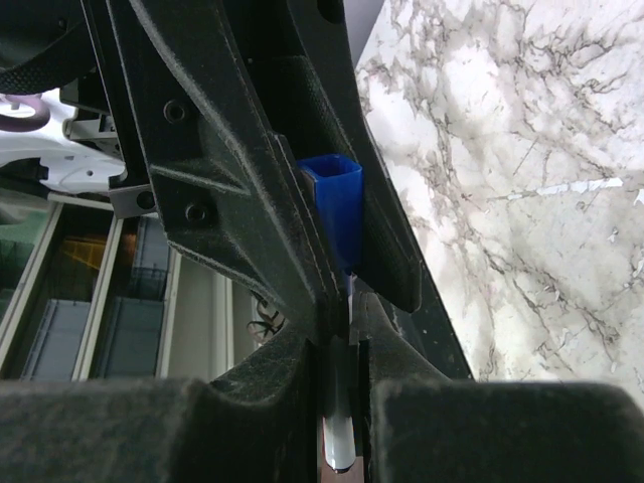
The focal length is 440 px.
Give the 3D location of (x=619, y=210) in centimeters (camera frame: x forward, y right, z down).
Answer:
(23.3, 17.0, -1.8)

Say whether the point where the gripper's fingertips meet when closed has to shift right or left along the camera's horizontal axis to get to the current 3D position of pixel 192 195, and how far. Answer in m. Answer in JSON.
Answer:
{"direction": "left", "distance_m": 0.046}

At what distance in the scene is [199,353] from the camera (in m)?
2.31

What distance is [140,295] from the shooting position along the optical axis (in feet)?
7.59

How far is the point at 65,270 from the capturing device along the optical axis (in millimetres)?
2311

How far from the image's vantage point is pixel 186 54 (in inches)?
3.84

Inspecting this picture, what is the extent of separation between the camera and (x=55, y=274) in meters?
2.28

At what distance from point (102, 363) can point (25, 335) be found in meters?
0.34

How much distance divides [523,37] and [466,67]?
0.07m

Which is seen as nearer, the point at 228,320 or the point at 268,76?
the point at 268,76

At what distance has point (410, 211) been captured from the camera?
1.476 feet

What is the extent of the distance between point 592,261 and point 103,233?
2.65 metres

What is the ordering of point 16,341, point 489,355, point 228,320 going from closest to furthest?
point 489,355 < point 16,341 < point 228,320

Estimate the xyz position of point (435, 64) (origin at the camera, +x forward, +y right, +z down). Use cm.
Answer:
(44.3, 11.8, -18.3)

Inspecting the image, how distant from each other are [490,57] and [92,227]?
8.470ft

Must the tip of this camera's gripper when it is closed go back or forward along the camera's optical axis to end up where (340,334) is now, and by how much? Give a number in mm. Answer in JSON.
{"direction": "back", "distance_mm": 57}

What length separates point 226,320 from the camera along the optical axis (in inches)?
95.25

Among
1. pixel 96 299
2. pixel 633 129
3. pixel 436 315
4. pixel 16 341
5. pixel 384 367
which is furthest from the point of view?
pixel 96 299

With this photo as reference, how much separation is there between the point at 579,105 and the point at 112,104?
0.885ft

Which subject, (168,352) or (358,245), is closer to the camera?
(358,245)

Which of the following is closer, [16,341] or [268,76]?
[268,76]

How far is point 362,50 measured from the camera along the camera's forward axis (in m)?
0.67

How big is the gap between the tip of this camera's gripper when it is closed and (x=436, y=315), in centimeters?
25.5

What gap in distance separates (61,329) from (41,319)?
0.10 m

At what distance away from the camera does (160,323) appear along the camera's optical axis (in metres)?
2.22

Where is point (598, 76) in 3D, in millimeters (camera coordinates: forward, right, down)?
(258, 174, -104)

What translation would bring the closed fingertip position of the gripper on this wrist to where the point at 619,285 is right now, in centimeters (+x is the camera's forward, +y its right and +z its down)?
(7.8, 15.8, 0.5)
